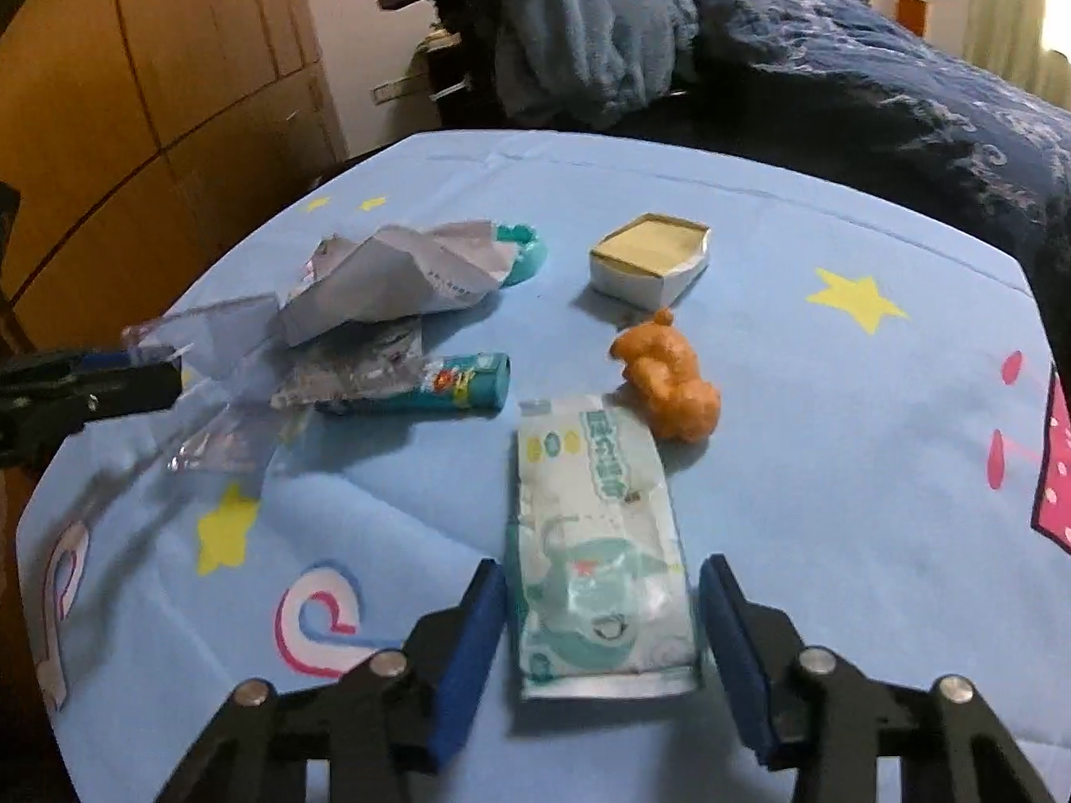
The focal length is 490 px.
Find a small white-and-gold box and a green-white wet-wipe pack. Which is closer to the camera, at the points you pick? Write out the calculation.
Small white-and-gold box: at (650, 255), depth ~ 19.3 cm
Green-white wet-wipe pack: at (600, 552), depth ~ 11.7 cm
Depths: 11.7 < 19.3
Closer to the camera: green-white wet-wipe pack
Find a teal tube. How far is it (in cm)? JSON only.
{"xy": [445, 386], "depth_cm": 16.6}
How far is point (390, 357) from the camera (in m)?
0.171
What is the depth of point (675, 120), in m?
0.731
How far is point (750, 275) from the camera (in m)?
0.215
